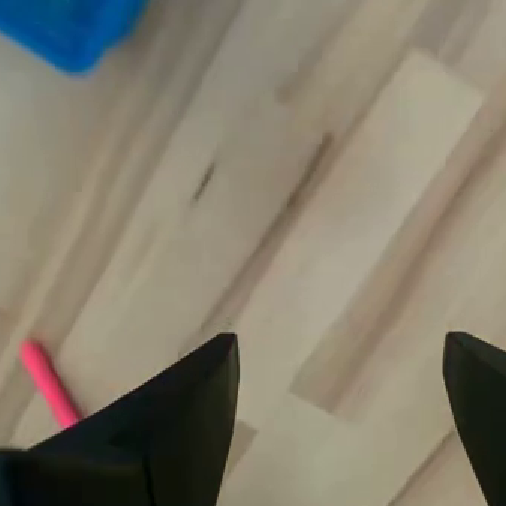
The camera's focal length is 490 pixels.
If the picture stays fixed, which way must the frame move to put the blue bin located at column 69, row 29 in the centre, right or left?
left

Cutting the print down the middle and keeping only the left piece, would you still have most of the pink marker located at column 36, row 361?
yes

